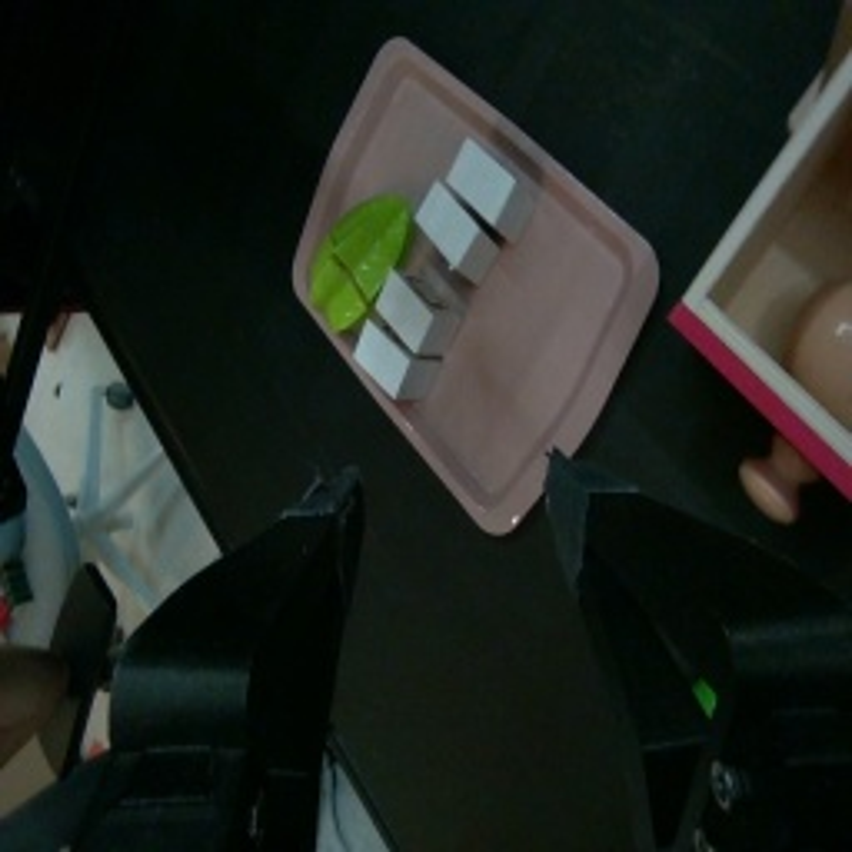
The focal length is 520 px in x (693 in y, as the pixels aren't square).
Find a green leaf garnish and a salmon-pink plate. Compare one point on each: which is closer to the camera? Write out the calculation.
Green leaf garnish: at (361, 251), depth ≈ 36.1 cm
Salmon-pink plate: at (550, 351), depth ≈ 32.4 cm
Comparison: 32.4 < 36.1
Answer: salmon-pink plate
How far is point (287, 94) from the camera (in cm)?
44.7
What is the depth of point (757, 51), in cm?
26.9
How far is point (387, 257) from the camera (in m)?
0.35
